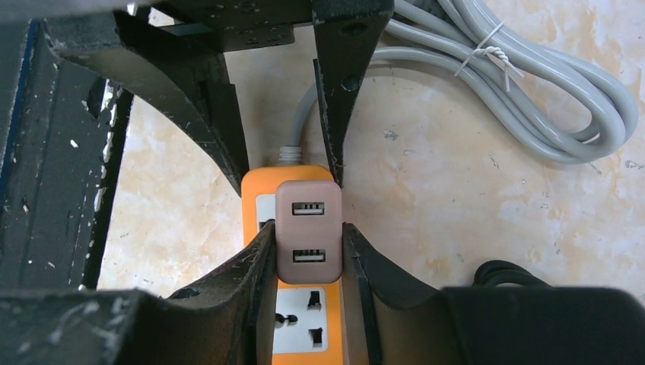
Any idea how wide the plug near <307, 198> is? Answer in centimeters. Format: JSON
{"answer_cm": 2.5}
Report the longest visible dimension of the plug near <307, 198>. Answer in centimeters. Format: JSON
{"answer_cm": 3.9}
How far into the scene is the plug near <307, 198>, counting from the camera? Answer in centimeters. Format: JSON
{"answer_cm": 12.4}
